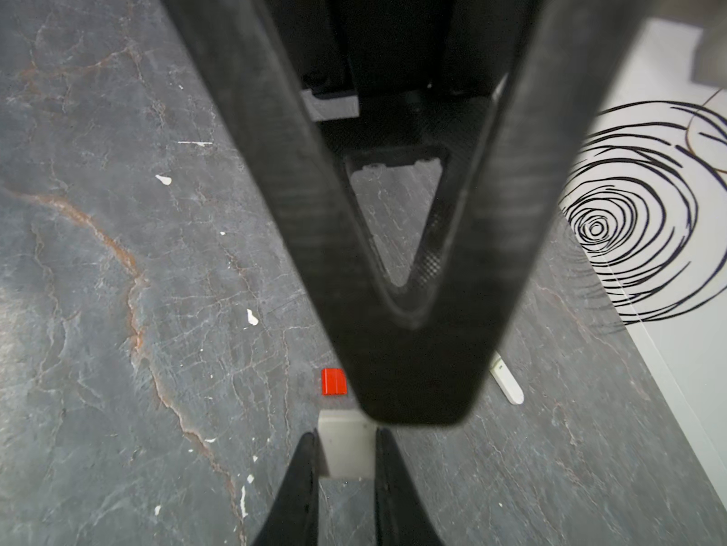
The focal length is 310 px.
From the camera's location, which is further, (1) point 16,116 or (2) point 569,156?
(1) point 16,116

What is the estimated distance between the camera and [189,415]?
0.168 meters

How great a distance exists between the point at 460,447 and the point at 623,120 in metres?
0.541

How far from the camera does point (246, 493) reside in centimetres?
16.6

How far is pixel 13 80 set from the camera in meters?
0.193

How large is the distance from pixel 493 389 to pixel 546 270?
20.8 centimetres

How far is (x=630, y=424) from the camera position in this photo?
0.366 metres

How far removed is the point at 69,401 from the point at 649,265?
0.663 metres

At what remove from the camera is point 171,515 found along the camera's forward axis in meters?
0.148

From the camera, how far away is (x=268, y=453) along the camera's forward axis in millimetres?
179

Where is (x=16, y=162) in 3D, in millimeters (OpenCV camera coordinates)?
(-215, -64, 175)

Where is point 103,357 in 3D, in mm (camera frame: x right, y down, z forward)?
(-143, 43, 159)

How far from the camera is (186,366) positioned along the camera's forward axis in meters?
0.176

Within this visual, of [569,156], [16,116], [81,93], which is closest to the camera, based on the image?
[569,156]

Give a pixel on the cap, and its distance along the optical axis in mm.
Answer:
(346,452), 94 mm

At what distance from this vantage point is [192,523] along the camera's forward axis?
15.0 cm

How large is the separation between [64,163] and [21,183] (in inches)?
1.00

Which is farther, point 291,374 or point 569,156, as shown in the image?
point 291,374
